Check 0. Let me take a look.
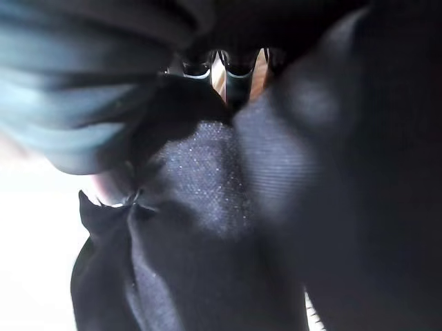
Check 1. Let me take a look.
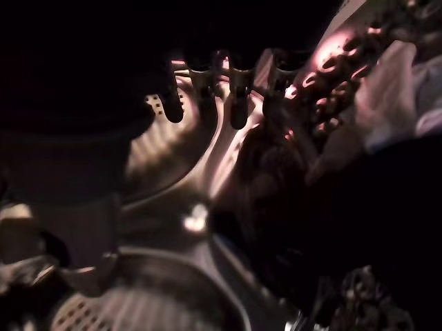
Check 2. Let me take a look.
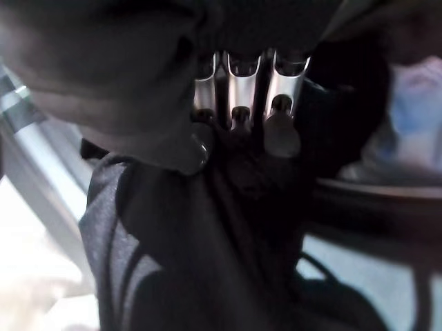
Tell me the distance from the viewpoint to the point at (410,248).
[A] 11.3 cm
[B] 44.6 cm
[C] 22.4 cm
[A]
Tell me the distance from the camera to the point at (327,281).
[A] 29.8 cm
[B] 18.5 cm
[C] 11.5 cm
[C]
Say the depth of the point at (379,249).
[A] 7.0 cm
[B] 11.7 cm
[B]
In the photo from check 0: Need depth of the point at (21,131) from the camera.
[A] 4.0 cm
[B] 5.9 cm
[B]
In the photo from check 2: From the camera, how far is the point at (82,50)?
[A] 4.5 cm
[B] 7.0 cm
[A]
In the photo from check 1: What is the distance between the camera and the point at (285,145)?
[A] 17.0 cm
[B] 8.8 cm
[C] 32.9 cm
[A]
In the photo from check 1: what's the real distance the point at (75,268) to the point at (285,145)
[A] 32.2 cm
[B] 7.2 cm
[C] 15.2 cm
[C]
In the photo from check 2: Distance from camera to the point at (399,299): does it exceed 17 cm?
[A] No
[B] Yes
[A]
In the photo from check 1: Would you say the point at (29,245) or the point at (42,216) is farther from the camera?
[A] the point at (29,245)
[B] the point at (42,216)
[A]
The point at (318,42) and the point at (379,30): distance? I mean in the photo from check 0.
1.7 cm.
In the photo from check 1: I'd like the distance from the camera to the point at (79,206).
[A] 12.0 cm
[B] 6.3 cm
[B]
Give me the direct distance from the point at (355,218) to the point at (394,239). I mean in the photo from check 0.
1.1 cm.
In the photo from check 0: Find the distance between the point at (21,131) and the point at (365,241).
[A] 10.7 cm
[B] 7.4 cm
[A]
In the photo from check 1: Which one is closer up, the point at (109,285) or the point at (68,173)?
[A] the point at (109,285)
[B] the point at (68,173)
[B]
